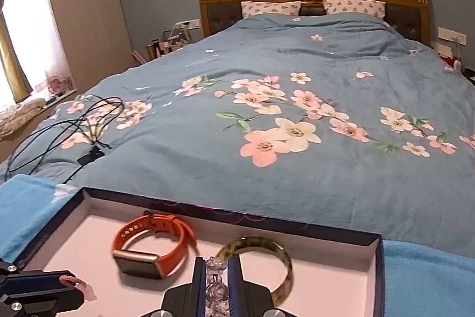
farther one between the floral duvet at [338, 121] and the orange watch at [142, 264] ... the floral duvet
